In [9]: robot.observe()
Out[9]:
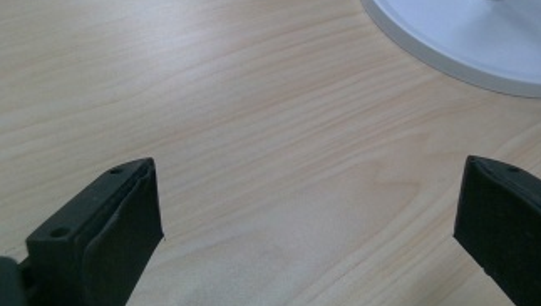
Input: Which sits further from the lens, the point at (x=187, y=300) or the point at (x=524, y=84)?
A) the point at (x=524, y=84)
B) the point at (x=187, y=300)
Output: A) the point at (x=524, y=84)
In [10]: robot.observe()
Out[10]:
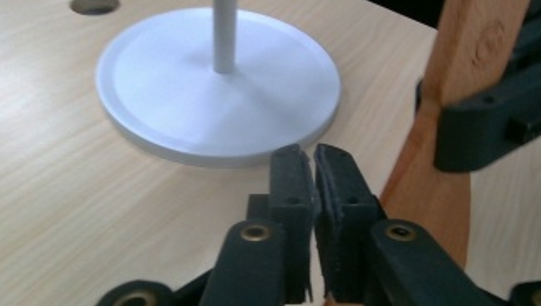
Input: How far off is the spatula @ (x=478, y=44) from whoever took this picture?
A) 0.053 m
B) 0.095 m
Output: B) 0.095 m
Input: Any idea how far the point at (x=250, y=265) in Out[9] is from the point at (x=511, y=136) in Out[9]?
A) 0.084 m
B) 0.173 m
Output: B) 0.173 m
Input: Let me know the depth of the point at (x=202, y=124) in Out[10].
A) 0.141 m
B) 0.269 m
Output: B) 0.269 m
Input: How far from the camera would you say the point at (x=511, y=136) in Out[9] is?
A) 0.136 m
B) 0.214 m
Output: B) 0.214 m
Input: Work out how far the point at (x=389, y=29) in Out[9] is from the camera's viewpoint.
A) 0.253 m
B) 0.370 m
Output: A) 0.253 m
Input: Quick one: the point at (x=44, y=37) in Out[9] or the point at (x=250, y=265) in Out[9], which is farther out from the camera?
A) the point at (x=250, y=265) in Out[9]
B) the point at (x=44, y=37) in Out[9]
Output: B) the point at (x=44, y=37) in Out[9]
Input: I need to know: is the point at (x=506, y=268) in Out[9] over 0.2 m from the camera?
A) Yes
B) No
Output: B) No
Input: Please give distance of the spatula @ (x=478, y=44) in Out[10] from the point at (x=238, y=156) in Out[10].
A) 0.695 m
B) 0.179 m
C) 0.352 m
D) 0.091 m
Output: B) 0.179 m
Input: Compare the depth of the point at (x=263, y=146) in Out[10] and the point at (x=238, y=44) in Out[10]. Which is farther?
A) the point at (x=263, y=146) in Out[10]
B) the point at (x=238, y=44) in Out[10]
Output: B) the point at (x=238, y=44) in Out[10]
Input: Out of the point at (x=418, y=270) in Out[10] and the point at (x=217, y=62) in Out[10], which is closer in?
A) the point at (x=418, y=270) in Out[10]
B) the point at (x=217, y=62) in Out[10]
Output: A) the point at (x=418, y=270) in Out[10]
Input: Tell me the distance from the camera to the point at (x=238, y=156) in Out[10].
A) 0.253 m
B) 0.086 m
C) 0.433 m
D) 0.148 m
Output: A) 0.253 m
